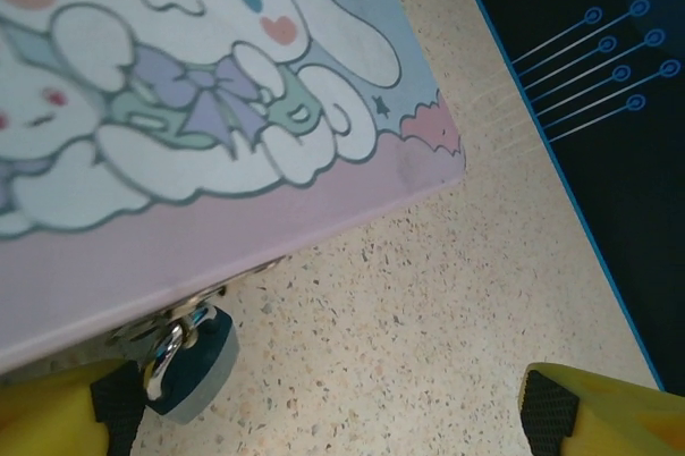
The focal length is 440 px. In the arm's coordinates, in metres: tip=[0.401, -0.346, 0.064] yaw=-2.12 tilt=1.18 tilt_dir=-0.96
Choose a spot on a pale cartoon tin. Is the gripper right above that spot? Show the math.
Pale cartoon tin: at (186, 121)
Spot straight below the gripper: (205, 409)
Offset right in the picture ~ -0.051 m
Offset up in the picture ~ 0.023 m
Picture right, in the arm's axes = (cos(yaw), sin(yaw)) = (cos(-2.12), sin(-2.12)) = (-0.522, -0.853)
Picture up, in the arm's axes = (-sin(yaw), cos(yaw)) = (0.853, -0.522)
Move = offset right * picture right + offset up * picture up = -0.051 * (-0.522, -0.853) + 0.023 * (0.853, -0.522) = (0.046, 0.031) m
New position = tip + move = (0.401, -0.346) + (0.046, 0.031) = (0.447, -0.315) m
Length of the move = sqrt(0.046**2 + 0.031**2) = 0.055 m
Lined up (within 0.02 m)? 0.055 >= 0.02, so no
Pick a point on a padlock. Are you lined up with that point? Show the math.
Padlock: at (195, 356)
Spot straight below the gripper: (205, 409)
Offset right in the picture ~ -0.021 m
Offset up in the picture ~ 0.004 m
Picture right, in the arm's axes = (cos(yaw), sin(yaw)) = (cos(-2.12), sin(-2.12)) = (-0.522, -0.853)
Picture up, in the arm's axes = (-sin(yaw), cos(yaw)) = (0.853, -0.522)
Move = offset right * picture right + offset up * picture up = -0.021 * (-0.522, -0.853) + 0.004 * (0.853, -0.522) = (0.014, 0.016) m
New position = tip + move = (0.401, -0.346) + (0.014, 0.016) = (0.415, -0.330) m
Length of the move = sqrt(0.014**2 + 0.016**2) = 0.021 m
Lined up (within 0.02 m)? 0.021 >= 0.02, so no
